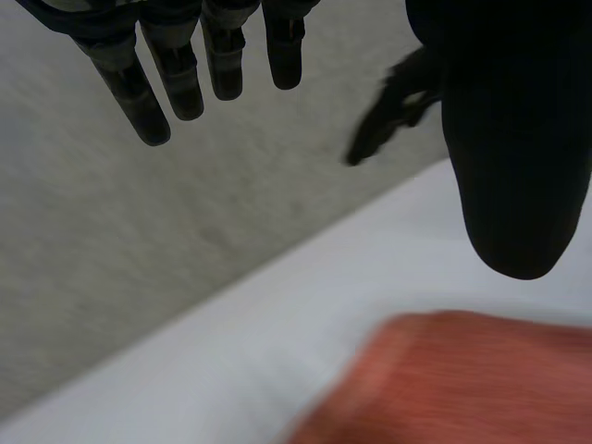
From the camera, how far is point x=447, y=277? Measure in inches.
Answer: 15.8 inches from the camera.
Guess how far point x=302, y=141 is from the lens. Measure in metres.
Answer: 0.758 metres, roughly.
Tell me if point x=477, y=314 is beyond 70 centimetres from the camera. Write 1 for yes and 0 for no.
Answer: 0
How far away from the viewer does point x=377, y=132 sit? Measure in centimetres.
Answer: Close to 18.3 centimetres.
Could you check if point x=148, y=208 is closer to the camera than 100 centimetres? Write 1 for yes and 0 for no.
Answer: 1
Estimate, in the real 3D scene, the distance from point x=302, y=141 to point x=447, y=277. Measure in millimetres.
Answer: Around 453 millimetres.
